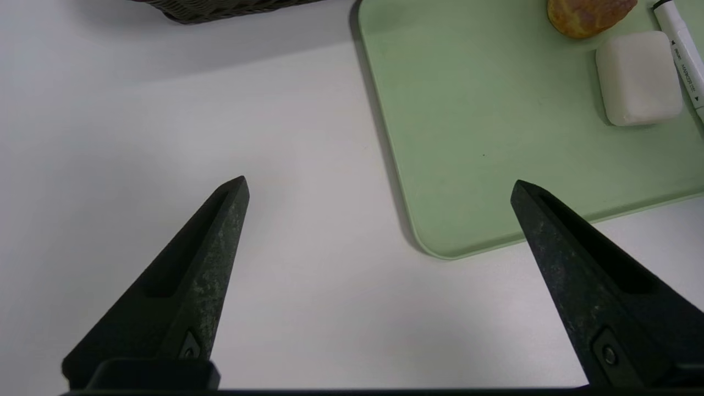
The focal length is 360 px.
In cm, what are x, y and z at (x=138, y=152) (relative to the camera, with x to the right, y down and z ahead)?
(-19.3, -4.4, 31.9)

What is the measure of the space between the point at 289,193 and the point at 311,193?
0.065ft

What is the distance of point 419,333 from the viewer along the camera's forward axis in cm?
31.7

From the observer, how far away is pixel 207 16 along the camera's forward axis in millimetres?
326

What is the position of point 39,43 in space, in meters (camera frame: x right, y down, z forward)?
(-0.288, -0.145, 0.324)

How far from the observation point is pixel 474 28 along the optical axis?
0.352 metres

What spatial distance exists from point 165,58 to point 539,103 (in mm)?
363

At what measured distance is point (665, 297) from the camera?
7.3cm

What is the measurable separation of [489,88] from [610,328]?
31.2cm

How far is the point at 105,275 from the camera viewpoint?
12.01 inches

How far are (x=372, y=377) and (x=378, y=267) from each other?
96mm

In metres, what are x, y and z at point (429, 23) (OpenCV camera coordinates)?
(0.077, -0.175, 0.349)

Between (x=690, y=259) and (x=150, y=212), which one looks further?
(x=690, y=259)

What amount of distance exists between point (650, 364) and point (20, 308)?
1.355 feet

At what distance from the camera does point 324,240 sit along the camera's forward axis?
321mm

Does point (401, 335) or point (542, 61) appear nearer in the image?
point (401, 335)

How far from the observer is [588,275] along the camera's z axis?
0.272 feet

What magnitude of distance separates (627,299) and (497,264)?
0.883ft

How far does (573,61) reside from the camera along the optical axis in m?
0.355

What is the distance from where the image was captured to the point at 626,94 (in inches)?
12.82

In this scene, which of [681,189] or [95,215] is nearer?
[95,215]
